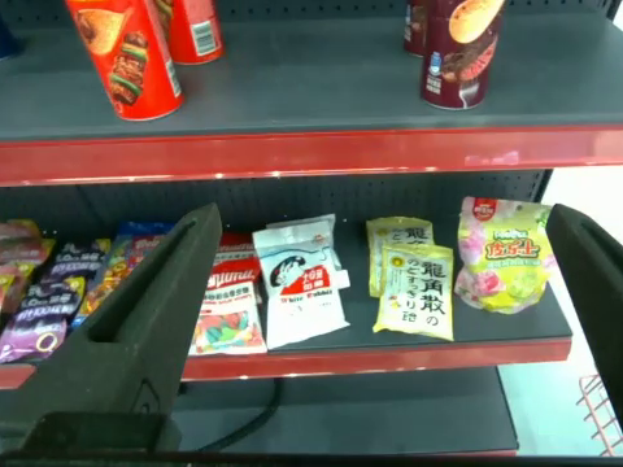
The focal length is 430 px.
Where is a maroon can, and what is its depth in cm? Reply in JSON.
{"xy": [464, 20], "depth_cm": 37.6}
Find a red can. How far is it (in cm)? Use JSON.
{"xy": [121, 33], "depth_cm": 36.1}
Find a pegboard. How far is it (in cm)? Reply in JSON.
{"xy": [81, 212], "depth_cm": 86.5}
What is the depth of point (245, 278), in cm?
76.1
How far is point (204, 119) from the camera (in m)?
0.414
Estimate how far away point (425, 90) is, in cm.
43.7
